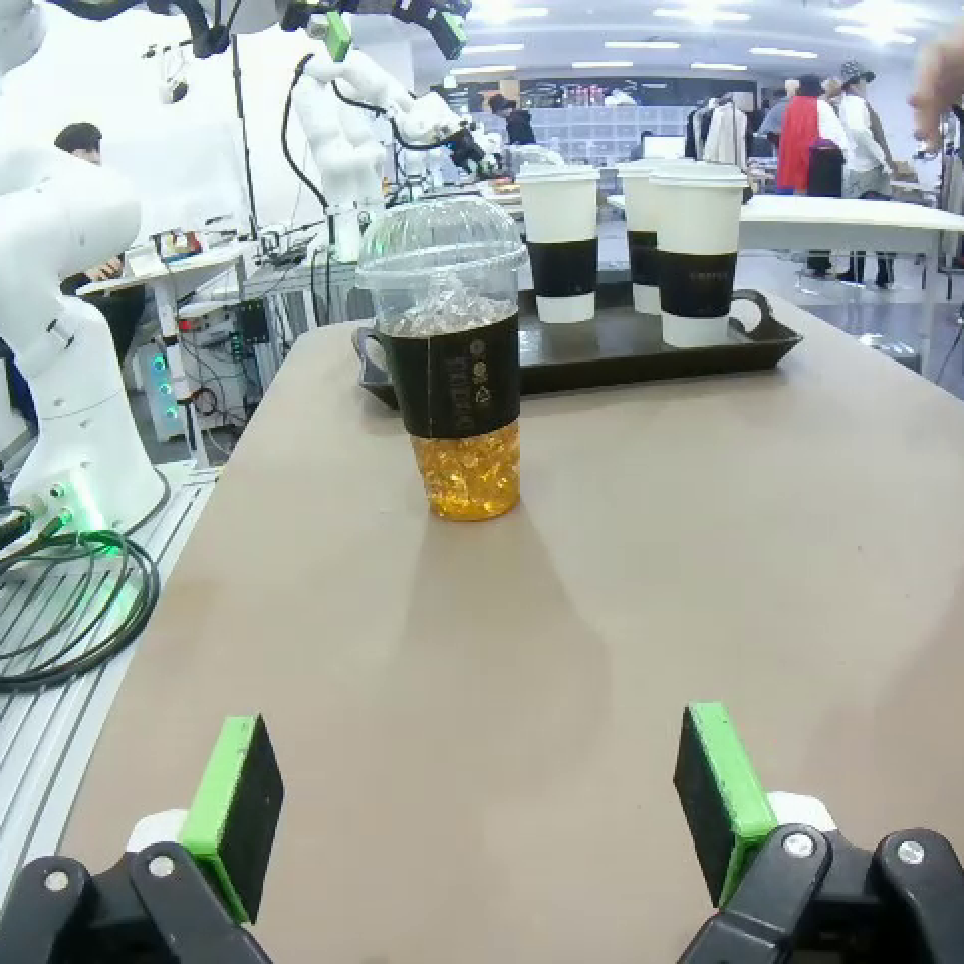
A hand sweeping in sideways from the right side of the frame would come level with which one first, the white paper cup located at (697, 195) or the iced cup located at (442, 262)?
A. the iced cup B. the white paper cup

B. the white paper cup

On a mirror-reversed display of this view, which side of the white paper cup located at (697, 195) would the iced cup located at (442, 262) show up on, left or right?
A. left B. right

B. right

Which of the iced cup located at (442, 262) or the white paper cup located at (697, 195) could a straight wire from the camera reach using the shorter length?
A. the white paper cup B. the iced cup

B. the iced cup

